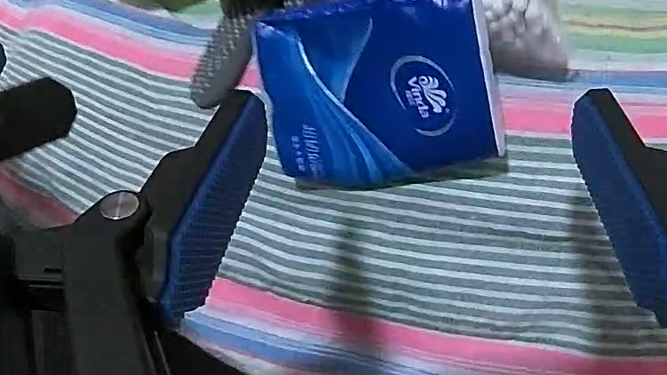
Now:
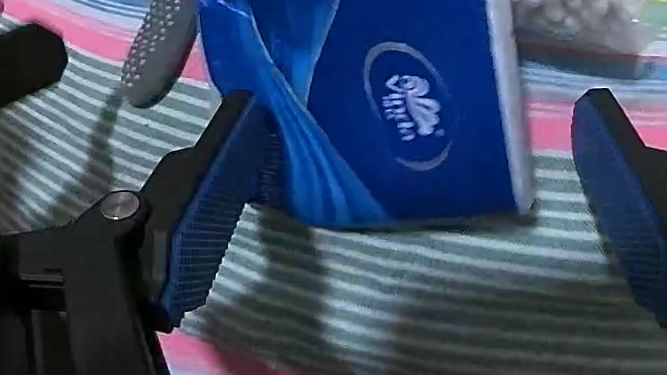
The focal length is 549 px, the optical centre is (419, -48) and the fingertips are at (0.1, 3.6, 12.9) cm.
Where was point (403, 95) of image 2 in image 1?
[421, 89]
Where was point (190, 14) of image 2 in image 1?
[248, 40]
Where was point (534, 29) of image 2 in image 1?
[496, 47]
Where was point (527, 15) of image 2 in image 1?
[491, 38]
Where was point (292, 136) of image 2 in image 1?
[328, 124]
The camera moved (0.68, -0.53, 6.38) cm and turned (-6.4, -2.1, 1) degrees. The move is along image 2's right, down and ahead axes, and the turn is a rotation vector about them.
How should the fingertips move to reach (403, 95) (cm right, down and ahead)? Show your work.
Same point in image 1: (421, 89)
Lens distortion: small
Without the rotation = (421, 89) rotated by (6.4, 2.1, -1) degrees = (443, 25)
Parallax in y = 25 - 95 = -70 px
Pixels from centre = 25 - (-48) = 73 px
Depth = (focal length * move down - pixels from centre * move ahead) / parallax = (549 * (-0.53) - 73 * 6.38) / (-70) = (-290.97 - 465.74) / (-70) = -756.71 / (-70) = 10.8 cm
Right of the camera = (x - centre x) * depth / focal length = (403 - 419) * 10.8 / 549 = -0.3 cm
Down from the camera = (y - centre y) * depth / focal length = (95 - (-48)) * 10.8 / 549 = 2.8 cm
From the fingertips = (right, down, depth) - fingertips = (-0.3, 2.8, 10.8) - (0.1, 3.6, 12.9) = (-0.4, -0.8, -2.1) cm
If I closed now, would that point be between the fingertips? maybe
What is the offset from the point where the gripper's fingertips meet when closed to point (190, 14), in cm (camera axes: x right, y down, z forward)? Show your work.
Same point in image 1: (248, 40)
Lens distortion: large, but it mostly cancels out here
Without the rotation = (248, 40) rotated by (6.4, 2.1, -1) degrees = (273, -20)
Parallax in x = 273 - 190 = 83 px
Pixels from centre = 273 - 419 = -146 px
Depth = (focal length * move right - pixels from centre * move ahead) / parallax = (549 * 0.68 - (-146) * 6.38) / 83 = (373.32 - (-931.48)) / 83 = 1304.8 / 83 = 15.7 cm
Right of the camera: about -7.0 cm
Down from the camera: about 1.9 cm
From the fingertips = (right, down, depth) - fingertips = (-7.0, 1.9, 15.7) - (0.1, 3.6, 12.9) = (-7.1, -1.7, 2.8) cm
If I closed now, would that point be between the fingertips? no
